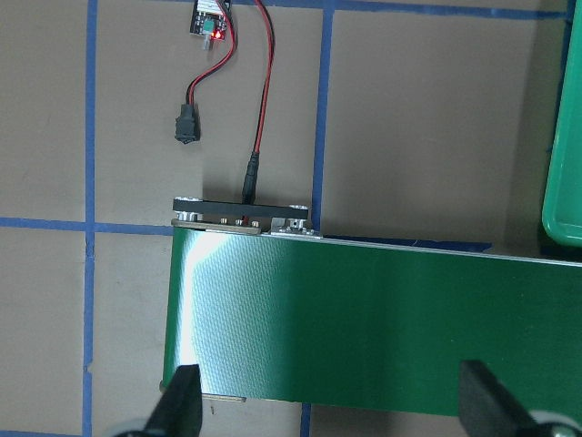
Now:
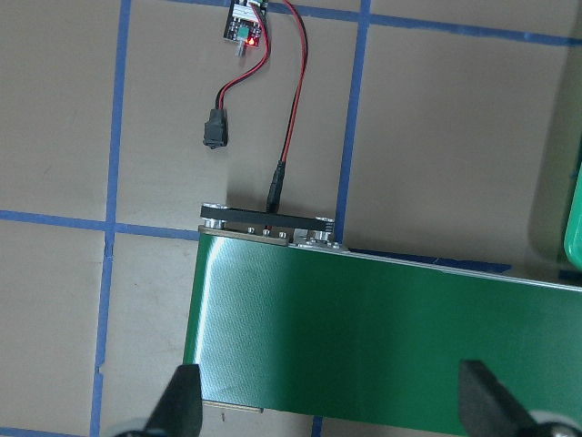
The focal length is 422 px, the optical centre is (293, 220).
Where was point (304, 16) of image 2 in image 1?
[268, 6]
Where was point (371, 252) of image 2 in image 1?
[350, 238]
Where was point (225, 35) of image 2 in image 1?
[192, 30]
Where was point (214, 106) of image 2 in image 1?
[184, 102]
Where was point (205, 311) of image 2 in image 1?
[182, 304]
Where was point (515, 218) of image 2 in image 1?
[492, 195]
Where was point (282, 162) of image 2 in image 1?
[255, 153]
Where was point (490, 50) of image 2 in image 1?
[457, 29]
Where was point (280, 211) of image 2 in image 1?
[256, 202]
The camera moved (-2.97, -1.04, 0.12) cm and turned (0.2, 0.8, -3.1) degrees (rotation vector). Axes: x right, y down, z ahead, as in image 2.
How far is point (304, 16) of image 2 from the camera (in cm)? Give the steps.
Match in image 1: (268, 6)
Lens distortion: small
With the camera's turn undone = (268, 6) rotated by (-0.2, -0.8, 3.1) degrees = (274, 6)
Shift in x = 274 - 304 = -30 px
Pixels from centre = 274 - 293 = -19 px
Depth = (focal length * move right - pixels from centre * move ahead) / shift = (422 * (-2.97) - (-19) * 0.12) / (-30) = (-1253.34 - (-2.28)) / (-30) = -1251.06 / (-30) = 41.7 cm
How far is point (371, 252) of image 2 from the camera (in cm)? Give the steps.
Match in image 1: (350, 238)
Lens distortion: small
With the camera's turn undone = (350, 238) rotated by (-0.2, -0.8, 3.1) degrees = (343, 242)
Shift in x = 343 - 371 = -28 px
Pixels from centre = 343 - 293 = 50 px
Depth = (focal length * move right - pixels from centre * move ahead) / shift = (422 * (-2.97) - 50 * 0.12) / (-28) = (-1253.34 - 6) / (-28) = -1259.34 / (-28) = 45.0 cm
